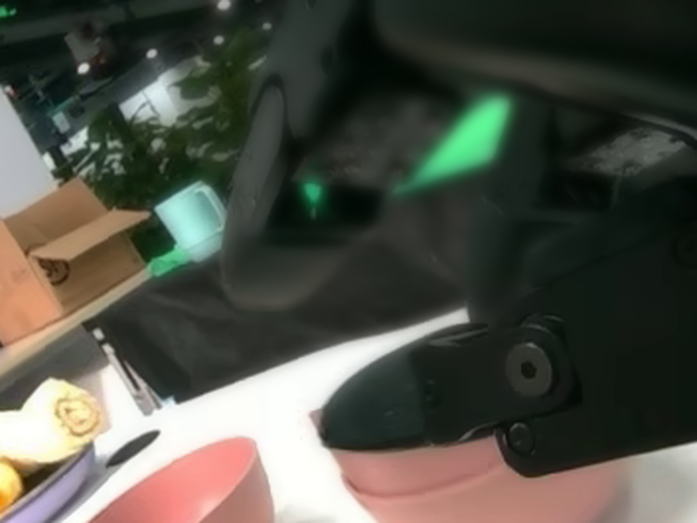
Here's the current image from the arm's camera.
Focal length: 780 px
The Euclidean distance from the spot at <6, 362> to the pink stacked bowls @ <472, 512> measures 167.7 cm.
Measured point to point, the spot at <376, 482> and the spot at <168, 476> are 20.2 cm apart.
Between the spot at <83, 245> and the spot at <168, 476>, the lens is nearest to the spot at <168, 476>.
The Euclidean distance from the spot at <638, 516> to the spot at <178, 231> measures 86.7 cm.
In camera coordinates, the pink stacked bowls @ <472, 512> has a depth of 25.2 cm.
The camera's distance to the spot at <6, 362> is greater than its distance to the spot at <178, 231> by 65.0 cm.
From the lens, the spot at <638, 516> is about 28.7 cm away.
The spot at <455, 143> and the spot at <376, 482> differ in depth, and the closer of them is the spot at <376, 482>.
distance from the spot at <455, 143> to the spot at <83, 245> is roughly 140.5 cm
